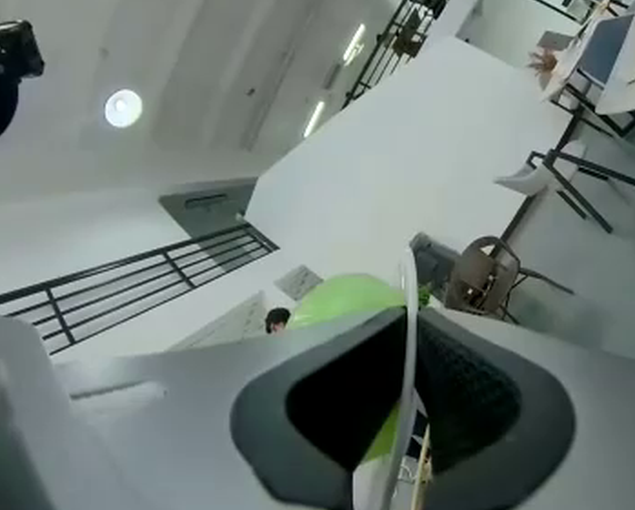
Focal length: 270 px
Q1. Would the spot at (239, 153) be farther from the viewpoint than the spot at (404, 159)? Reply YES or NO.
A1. YES

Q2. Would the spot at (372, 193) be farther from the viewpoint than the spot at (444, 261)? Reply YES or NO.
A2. YES

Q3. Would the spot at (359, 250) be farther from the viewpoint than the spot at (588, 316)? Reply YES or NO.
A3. YES

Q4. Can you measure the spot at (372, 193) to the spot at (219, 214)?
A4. Approximately 4.69 m.

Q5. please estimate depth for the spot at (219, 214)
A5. Looks like 7.09 m.

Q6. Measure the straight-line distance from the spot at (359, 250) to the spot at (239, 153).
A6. They're about 4.76 m apart.

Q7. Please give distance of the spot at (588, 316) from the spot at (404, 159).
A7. 2.68 m or so.

